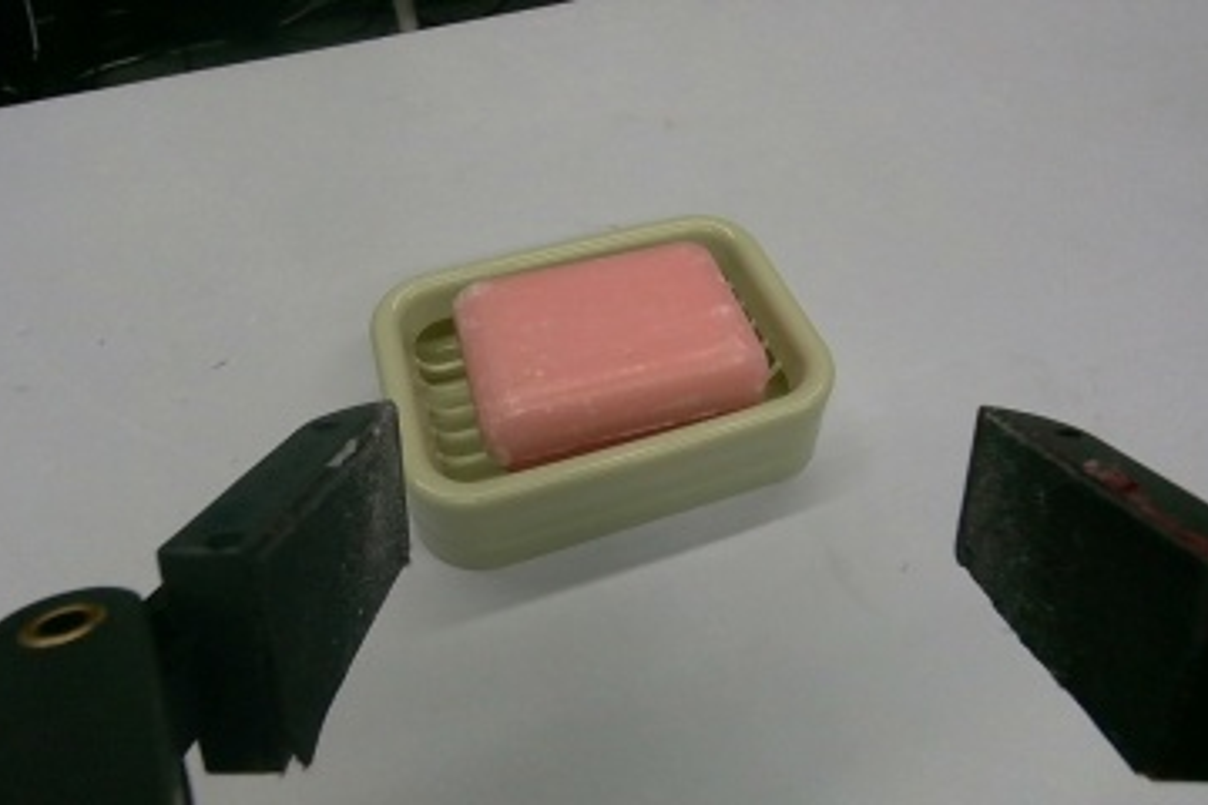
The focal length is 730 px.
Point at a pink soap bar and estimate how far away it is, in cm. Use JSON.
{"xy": [612, 347], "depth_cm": 18.8}
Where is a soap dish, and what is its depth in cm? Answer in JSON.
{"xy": [498, 514], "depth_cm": 18.2}
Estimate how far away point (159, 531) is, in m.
0.206
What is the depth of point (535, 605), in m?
0.195
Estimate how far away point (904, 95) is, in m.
0.342
